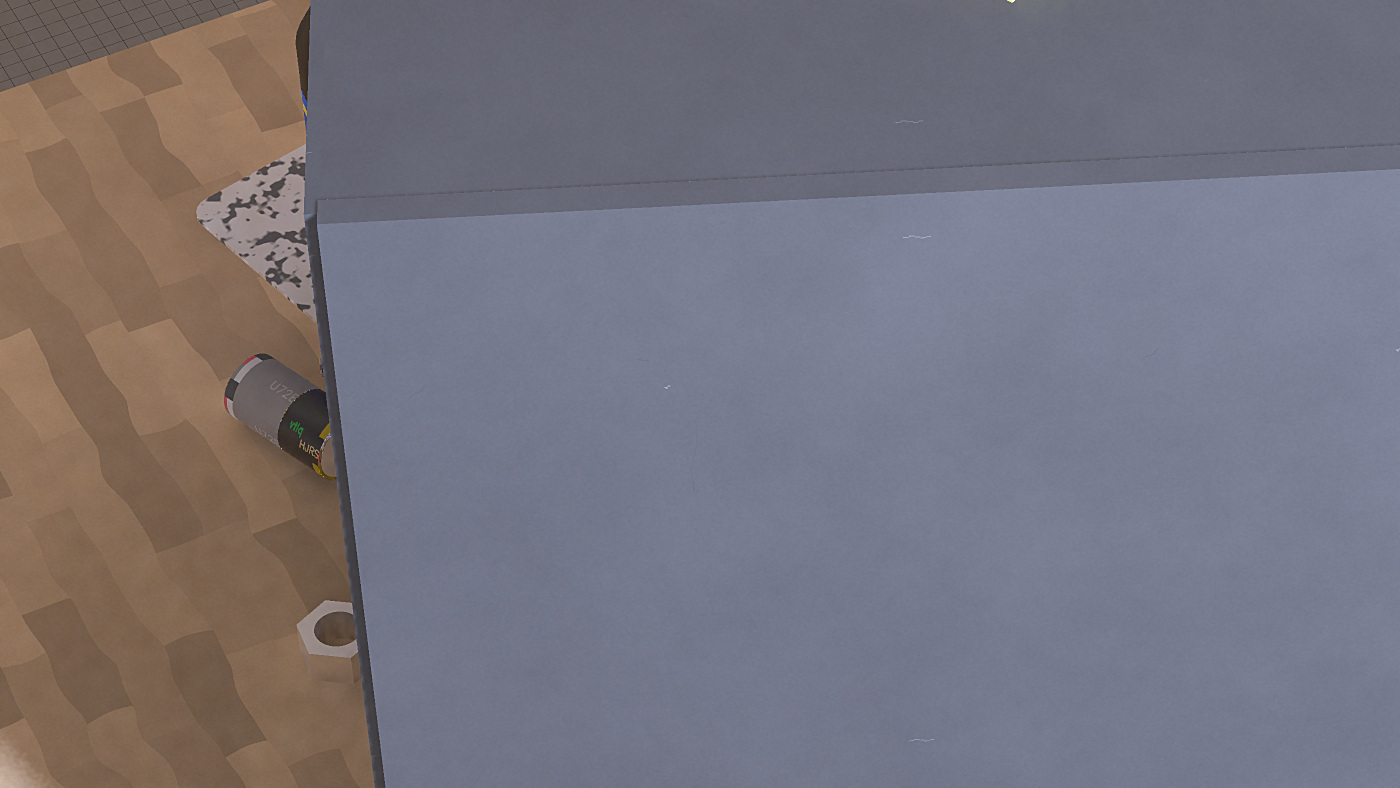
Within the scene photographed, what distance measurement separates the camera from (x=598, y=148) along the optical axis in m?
1.275

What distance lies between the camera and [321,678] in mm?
1721

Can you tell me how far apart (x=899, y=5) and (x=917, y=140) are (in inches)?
2.14

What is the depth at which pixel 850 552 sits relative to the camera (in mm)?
1347

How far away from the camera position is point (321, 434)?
1.777 metres

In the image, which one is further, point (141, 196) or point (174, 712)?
point (141, 196)

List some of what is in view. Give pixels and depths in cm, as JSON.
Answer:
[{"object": "battery", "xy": [283, 410], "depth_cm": 178.7}]

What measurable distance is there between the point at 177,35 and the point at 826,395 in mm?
728

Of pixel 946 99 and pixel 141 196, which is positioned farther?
pixel 141 196

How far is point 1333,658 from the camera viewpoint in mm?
1383

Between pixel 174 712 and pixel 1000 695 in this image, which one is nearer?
pixel 1000 695

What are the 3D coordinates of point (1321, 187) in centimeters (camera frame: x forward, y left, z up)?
(126.0, -15.8, 5.2)

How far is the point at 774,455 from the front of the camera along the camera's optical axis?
1320 millimetres

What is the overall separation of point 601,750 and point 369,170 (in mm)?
210

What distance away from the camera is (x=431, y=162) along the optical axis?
4.177 ft

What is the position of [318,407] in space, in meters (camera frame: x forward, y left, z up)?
(1.783, 0.137, -0.005)

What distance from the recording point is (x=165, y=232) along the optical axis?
1893 mm

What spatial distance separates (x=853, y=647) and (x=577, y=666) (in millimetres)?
76
